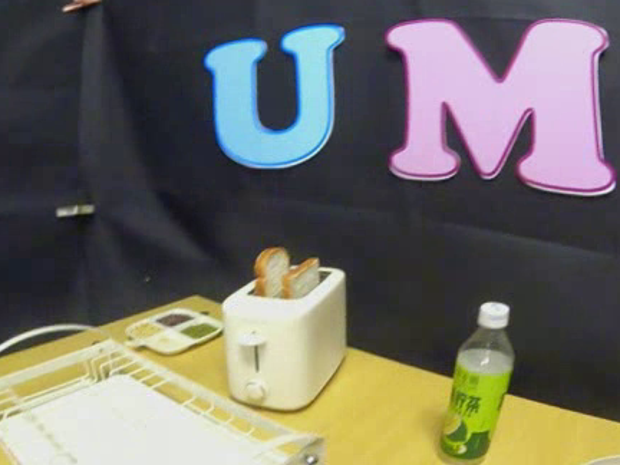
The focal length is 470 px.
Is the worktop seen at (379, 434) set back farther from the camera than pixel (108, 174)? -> No.
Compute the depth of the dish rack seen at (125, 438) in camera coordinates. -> Roughly 49.1 centimetres from the viewpoint.
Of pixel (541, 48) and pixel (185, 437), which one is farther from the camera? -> Pixel (541, 48) is the more distant one.
